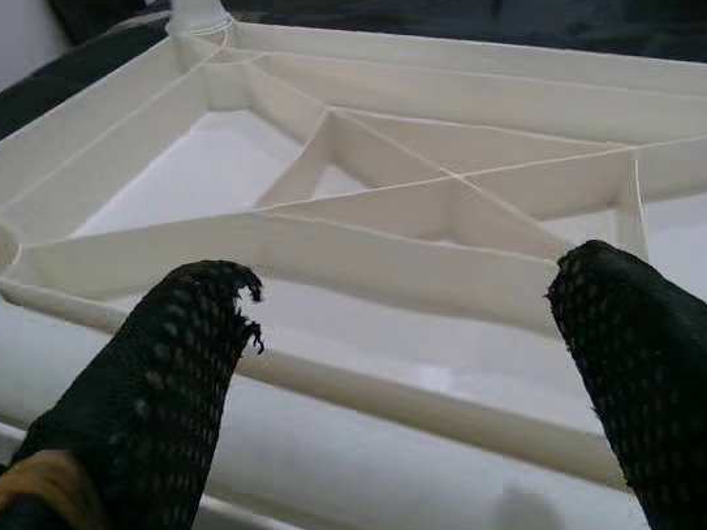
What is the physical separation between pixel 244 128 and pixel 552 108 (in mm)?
178

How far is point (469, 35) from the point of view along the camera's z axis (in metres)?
0.450

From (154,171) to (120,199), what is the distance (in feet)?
0.091

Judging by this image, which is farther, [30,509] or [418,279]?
[418,279]

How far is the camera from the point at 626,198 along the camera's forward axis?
0.764ft

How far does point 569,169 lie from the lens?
0.759 feet

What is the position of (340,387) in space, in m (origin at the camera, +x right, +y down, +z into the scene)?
(-0.004, 0.036, 0.156)

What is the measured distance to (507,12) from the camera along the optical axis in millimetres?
494

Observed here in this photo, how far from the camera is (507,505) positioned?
123 millimetres

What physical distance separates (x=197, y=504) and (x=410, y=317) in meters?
0.131

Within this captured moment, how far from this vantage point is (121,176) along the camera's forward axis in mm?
279

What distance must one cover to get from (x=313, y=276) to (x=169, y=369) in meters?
0.146

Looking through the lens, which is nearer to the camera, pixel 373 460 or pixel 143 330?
pixel 143 330

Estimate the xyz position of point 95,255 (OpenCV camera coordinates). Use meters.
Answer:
(-0.104, -0.004, 0.212)

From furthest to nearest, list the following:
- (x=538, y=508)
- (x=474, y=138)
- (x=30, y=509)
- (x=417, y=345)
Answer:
(x=474, y=138)
(x=417, y=345)
(x=538, y=508)
(x=30, y=509)

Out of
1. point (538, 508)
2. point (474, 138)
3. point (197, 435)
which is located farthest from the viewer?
point (474, 138)

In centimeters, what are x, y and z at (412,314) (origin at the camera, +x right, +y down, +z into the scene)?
(2.2, 1.9, 19.9)

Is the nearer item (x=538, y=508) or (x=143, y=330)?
(x=143, y=330)

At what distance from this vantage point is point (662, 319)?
0.227ft

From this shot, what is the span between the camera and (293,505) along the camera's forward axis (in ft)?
0.431

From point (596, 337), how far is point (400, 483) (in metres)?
0.068

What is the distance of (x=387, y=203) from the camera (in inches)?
8.57
